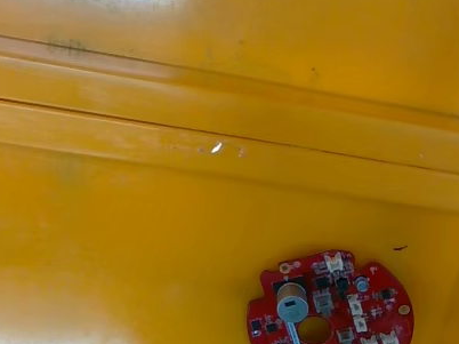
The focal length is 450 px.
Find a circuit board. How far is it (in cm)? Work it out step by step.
Position in the image: (360, 321)
Edges: (247, 325), (412, 317)
Size in the image = √((412 − 247)² + (325 − 317)²) = 165 px
True size ≈ 9.1 cm
Depth = focal length × true size ÷ size in the image = 450 × 9.1 ÷ 165 = 24.8 cm
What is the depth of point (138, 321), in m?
0.254
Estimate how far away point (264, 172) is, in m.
0.167
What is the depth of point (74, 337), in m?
0.255
